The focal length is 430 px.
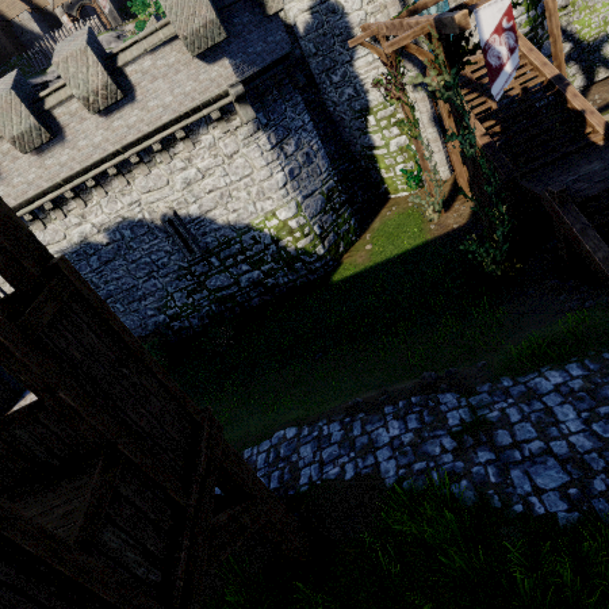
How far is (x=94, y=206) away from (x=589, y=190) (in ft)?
55.9

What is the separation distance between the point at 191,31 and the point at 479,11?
8697 mm

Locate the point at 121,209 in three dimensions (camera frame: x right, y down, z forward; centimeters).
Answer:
(-736, -384, 1750)

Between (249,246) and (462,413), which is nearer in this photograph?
(462,413)

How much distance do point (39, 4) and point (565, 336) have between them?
69.3m

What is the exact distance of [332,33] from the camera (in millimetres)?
18677

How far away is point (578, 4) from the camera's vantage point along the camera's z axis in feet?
66.6

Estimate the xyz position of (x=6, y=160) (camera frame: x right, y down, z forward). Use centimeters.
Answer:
(-1080, -523, 1581)

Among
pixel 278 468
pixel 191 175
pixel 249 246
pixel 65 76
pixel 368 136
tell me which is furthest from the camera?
pixel 368 136

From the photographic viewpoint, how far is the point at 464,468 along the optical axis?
6.20 meters

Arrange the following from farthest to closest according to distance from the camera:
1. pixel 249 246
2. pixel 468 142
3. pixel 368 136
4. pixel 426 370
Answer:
pixel 368 136 > pixel 249 246 > pixel 468 142 > pixel 426 370

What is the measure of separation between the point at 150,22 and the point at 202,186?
8032mm

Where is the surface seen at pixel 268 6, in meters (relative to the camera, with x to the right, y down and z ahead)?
(-1.26, -10.60, 15.26)

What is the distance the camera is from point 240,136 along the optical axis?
16274mm

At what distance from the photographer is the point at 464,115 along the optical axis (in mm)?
10874

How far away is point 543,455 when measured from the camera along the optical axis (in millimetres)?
5915

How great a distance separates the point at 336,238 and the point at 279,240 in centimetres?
275

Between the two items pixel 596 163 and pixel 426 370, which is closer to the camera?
pixel 426 370

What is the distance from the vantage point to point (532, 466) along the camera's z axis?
19.1 ft

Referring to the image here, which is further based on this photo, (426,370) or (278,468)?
(426,370)

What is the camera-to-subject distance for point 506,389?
24.2 feet

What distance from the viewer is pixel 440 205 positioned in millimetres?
18355

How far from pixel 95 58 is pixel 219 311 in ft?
35.4
